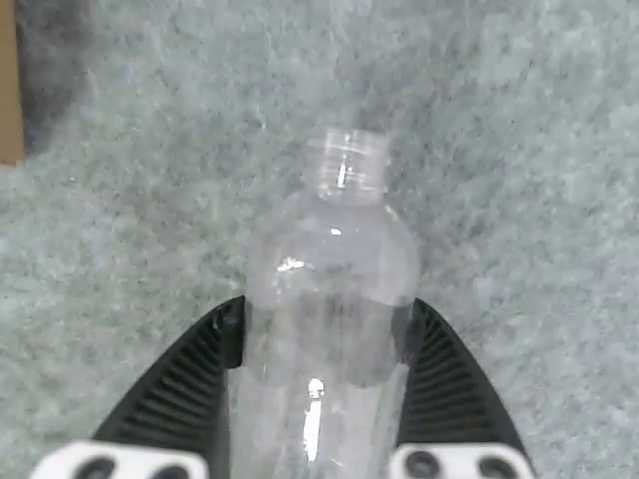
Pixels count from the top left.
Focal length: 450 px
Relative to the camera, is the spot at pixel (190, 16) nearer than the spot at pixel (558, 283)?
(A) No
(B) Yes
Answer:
B
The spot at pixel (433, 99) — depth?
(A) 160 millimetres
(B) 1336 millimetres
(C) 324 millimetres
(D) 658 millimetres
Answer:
A
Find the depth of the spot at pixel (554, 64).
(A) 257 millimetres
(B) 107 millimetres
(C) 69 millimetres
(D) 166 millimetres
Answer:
D
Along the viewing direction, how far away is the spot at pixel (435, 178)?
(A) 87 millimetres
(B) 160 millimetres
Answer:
B
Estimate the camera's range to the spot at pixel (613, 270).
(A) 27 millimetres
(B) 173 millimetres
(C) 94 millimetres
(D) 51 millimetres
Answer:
B
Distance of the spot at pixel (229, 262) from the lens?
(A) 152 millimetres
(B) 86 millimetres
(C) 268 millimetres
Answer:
A
